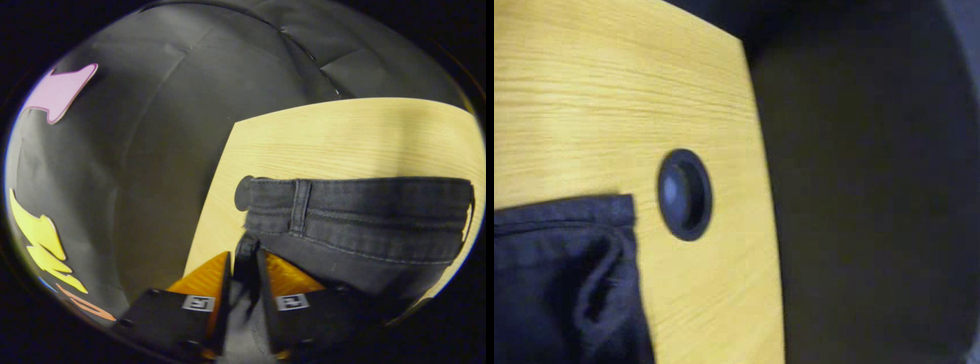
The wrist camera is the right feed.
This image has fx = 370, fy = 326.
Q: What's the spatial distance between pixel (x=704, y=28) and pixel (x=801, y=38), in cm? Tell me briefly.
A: The distance separating pixel (x=704, y=28) and pixel (x=801, y=38) is roughly 8 cm.
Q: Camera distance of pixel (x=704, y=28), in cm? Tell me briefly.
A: Pixel (x=704, y=28) lies at roughly 27 cm from the camera.
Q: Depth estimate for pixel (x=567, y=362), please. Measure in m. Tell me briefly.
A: The depth of pixel (x=567, y=362) is 0.11 m.
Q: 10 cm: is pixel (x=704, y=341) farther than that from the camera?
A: yes
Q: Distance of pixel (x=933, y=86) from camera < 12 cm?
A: no
